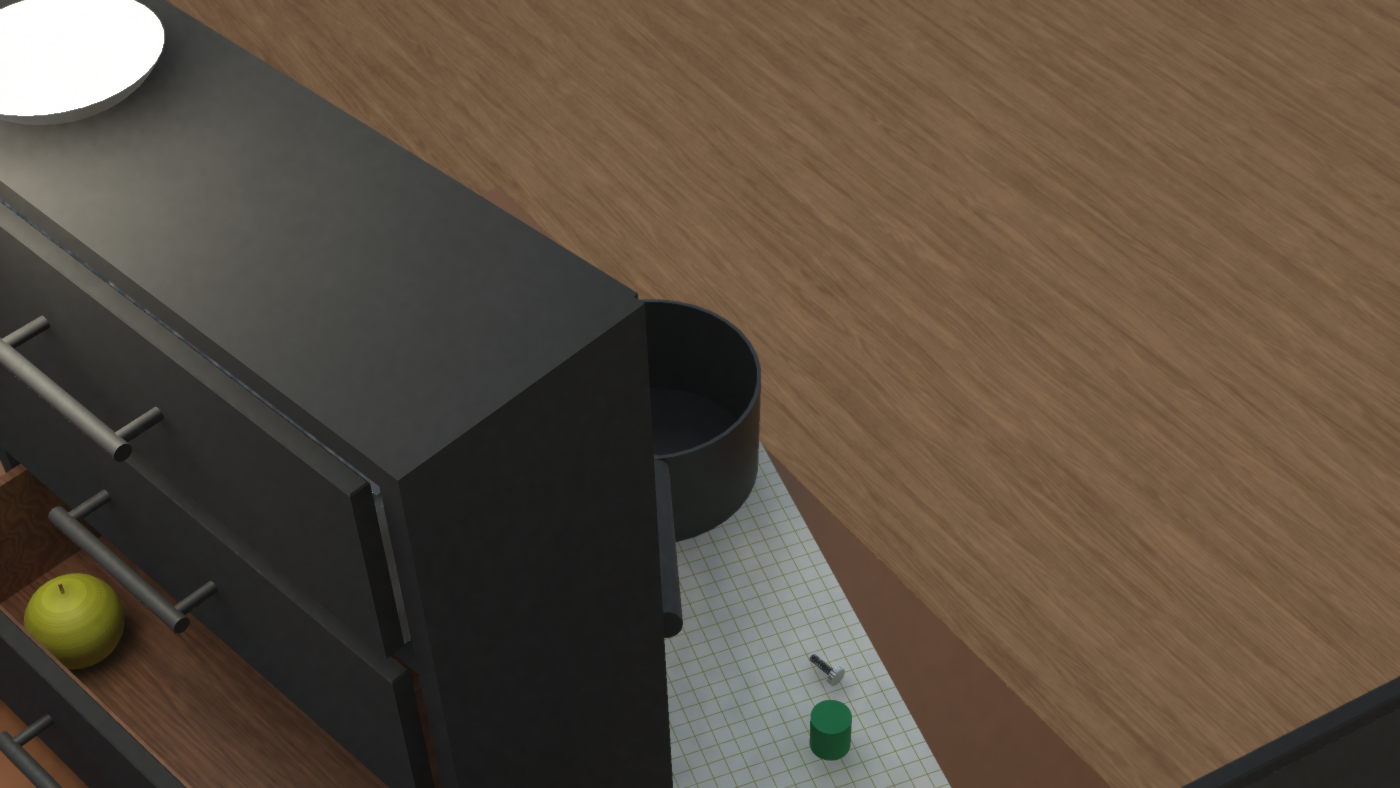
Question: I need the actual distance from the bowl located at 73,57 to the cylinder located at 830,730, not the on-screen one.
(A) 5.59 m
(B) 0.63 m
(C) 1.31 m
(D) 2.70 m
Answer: B

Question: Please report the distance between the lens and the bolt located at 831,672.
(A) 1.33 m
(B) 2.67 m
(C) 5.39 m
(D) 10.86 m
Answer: A

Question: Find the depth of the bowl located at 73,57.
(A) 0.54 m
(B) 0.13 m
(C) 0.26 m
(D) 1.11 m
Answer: D

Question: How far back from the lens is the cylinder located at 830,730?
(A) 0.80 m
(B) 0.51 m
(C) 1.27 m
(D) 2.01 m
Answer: C

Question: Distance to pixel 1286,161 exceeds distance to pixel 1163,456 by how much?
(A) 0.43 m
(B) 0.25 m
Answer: A

